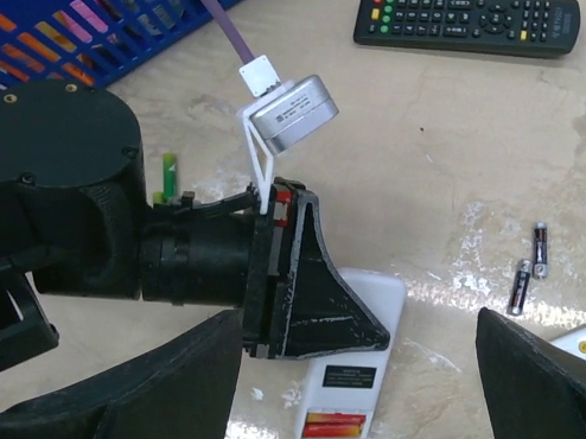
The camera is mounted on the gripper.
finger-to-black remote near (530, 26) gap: 34.1 cm.
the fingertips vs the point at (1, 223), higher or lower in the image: Lower.
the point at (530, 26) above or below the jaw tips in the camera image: Above.
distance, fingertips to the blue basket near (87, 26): 37.1 cm.
